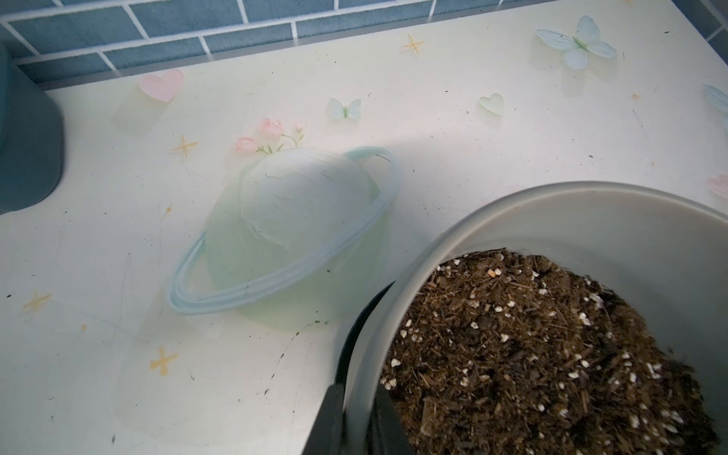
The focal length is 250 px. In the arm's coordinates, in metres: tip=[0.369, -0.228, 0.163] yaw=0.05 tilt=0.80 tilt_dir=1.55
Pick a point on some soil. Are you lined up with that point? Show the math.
Soil: at (527, 365)
Where the gripper would land, going straight down: (343, 358)
Offset right in the image ≈ 0.091 m
Offset up in the image ≈ 0.004 m
Image right, in the arm's axes = (cos(yaw), sin(yaw)) = (cos(0.05), sin(0.05)) = (0.999, 0.050)
Image up, in the arm's axes = (-sin(yaw), cos(yaw)) = (-0.050, 0.999)
Move = offset right · image right + offset up · image up = 0.091 · (0.999, 0.050) + 0.004 · (-0.050, 0.999) = (0.091, 0.009) m
Target = tip + move = (0.369, -0.228) + (0.091, 0.009) = (0.460, -0.219) m
Length of the move = √(0.091² + 0.009²) = 0.091 m
Lined up (within 0.02 m)? 0.091 ≥ 0.02, so no
